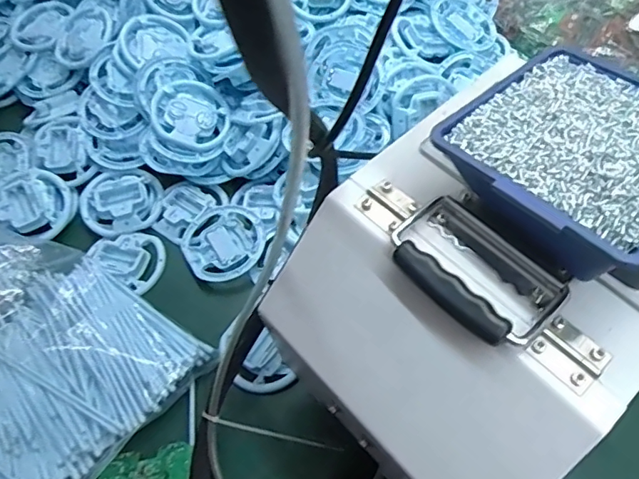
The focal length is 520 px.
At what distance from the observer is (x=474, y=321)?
27.7 centimetres

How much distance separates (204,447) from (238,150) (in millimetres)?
371

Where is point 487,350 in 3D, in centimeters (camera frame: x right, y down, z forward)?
(9.7, 6.4, 29.3)

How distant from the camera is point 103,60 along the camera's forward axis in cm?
78.0

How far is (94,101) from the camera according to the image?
772mm

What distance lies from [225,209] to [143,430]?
28.6 centimetres

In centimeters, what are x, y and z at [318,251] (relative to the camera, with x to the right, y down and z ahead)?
(0.0, 0.8, 35.2)

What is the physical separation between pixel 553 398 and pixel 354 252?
0.471 ft

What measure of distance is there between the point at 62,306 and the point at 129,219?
0.152 meters

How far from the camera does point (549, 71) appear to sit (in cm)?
31.9

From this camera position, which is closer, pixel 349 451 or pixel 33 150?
pixel 349 451

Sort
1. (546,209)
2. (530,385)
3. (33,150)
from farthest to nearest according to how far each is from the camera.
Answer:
(33,150) > (530,385) > (546,209)

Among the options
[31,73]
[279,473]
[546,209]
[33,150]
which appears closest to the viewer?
[546,209]

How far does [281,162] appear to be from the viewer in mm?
702

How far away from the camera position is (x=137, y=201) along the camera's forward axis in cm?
71.6

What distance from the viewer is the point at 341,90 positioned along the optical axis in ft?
2.322

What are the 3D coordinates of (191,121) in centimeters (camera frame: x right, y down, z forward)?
(-17.5, -16.2, 71.9)

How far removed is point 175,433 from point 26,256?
0.900 ft

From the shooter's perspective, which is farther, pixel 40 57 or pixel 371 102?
pixel 40 57

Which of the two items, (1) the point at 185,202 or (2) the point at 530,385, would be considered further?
(1) the point at 185,202

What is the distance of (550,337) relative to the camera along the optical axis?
280 mm

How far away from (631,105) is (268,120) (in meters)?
0.477

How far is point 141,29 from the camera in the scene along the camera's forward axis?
30.93 inches
